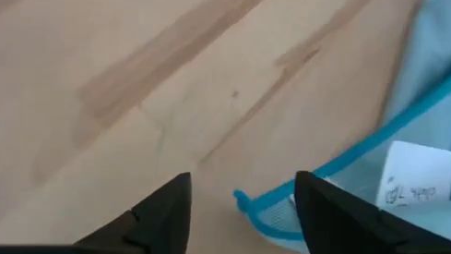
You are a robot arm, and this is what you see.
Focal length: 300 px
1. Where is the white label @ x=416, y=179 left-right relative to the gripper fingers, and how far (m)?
0.092 to the right
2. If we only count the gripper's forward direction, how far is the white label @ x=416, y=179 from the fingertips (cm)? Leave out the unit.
3.5
